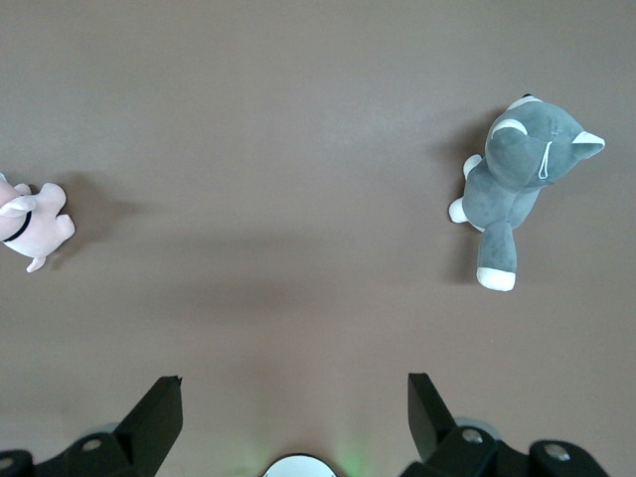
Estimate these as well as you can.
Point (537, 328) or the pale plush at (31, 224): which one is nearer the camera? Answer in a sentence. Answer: Comparing point (537, 328) and the pale plush at (31, 224), the smaller distance from the camera belongs to the pale plush at (31, 224).
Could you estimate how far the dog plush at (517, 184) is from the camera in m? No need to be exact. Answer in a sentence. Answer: The estimated depth of the dog plush at (517, 184) from the camera is 0.51 metres.
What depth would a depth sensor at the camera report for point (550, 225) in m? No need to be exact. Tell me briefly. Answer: Along the camera's viewing axis, point (550, 225) is 0.64 metres out.
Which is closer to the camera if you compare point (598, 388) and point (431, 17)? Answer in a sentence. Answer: Between point (598, 388) and point (431, 17), the lens is nearest to point (431, 17).
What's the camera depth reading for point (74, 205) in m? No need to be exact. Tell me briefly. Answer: The camera sees point (74, 205) at a depth of 0.65 metres.
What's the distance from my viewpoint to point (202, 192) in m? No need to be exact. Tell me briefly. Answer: Point (202, 192) is at a depth of 0.64 metres.
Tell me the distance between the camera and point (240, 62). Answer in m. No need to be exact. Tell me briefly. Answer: The depth of point (240, 62) is 0.60 metres.
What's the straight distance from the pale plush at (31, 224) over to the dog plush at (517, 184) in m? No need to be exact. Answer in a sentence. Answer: The straight-line distance between the pale plush at (31, 224) and the dog plush at (517, 184) is 0.71 metres.
